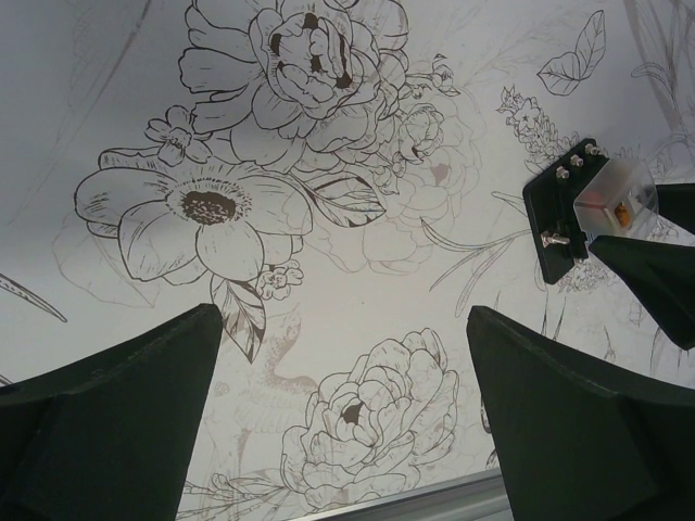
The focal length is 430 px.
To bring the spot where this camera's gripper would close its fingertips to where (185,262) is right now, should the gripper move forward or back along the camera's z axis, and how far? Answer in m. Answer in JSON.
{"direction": "forward", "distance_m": 0.039}

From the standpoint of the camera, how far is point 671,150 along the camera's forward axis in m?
0.349

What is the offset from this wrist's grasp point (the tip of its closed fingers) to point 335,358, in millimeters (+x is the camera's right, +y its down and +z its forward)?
(-1, 37, 93)

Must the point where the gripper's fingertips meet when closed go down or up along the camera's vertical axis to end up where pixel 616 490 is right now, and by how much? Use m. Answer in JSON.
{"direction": "down", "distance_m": 0.019}

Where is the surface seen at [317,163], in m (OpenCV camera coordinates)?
(-0.015, -0.048, 0.205)

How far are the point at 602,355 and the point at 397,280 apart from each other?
0.262 m

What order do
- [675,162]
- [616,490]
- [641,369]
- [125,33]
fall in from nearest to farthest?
1. [616,490]
2. [125,33]
3. [675,162]
4. [641,369]

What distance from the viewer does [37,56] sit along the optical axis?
0.145 m

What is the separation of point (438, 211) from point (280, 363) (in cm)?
12.4

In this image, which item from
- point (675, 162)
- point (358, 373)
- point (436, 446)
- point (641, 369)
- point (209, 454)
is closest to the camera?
point (209, 454)

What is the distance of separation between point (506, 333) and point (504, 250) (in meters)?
0.185

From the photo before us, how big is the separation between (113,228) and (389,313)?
0.151 m

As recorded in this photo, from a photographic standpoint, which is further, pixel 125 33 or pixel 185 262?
pixel 185 262

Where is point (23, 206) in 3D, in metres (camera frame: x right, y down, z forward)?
(-0.120, -0.020, 0.155)

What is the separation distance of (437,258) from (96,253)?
17.9cm

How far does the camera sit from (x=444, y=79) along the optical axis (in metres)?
0.225

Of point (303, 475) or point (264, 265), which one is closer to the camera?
point (264, 265)

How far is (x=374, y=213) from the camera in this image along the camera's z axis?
0.748 ft

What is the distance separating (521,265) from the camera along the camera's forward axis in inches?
11.74

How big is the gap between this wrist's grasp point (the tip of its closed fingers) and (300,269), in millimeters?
71

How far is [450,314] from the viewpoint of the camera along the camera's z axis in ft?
0.912

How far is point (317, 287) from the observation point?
0.224m

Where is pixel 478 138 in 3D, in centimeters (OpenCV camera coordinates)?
(7.6, -7.2, 24.8)

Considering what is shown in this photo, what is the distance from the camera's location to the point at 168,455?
0.107m

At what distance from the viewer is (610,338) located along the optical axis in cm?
38.9

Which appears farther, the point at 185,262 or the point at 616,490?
the point at 185,262

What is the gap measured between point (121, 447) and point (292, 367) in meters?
0.148
